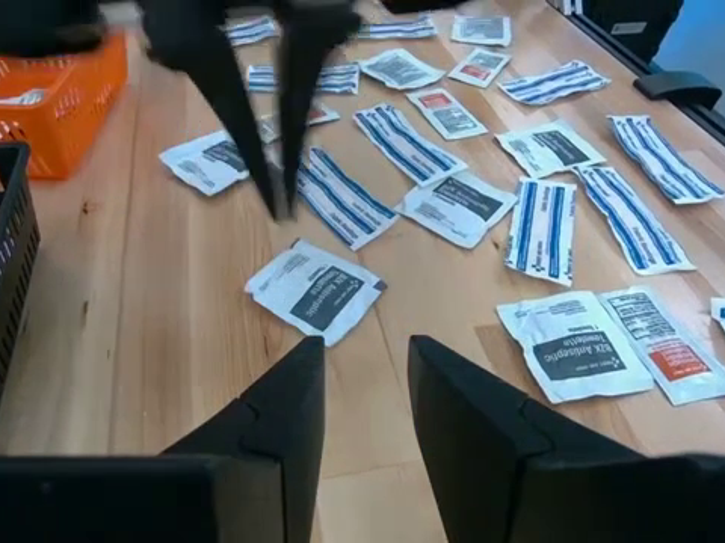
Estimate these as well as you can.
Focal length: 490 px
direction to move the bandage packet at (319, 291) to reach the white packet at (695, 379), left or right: right
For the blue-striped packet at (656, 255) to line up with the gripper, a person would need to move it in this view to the left.
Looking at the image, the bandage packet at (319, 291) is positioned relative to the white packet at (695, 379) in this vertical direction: up.
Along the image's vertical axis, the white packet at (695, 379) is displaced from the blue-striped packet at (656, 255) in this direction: down.
